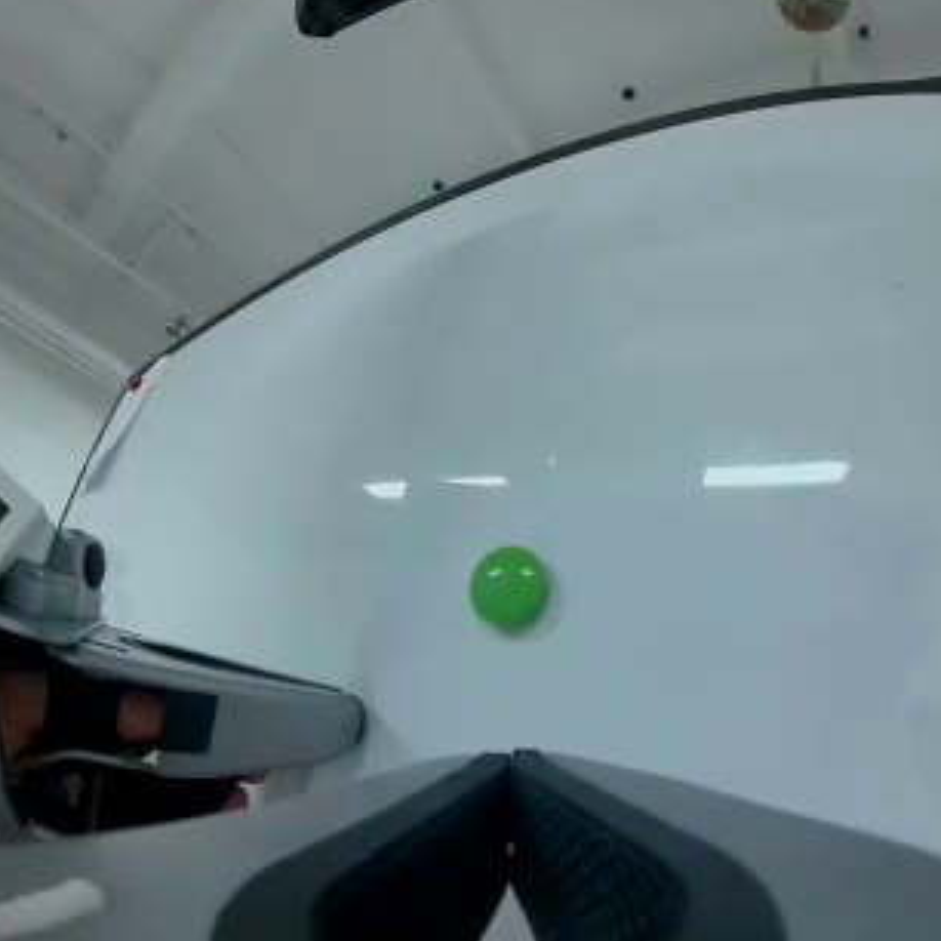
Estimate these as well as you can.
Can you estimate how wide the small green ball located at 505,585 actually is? The small green ball located at 505,585 is roughly 0.029 meters across.
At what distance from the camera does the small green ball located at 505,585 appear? The range from the camera to the small green ball located at 505,585 is 0.165 meters.
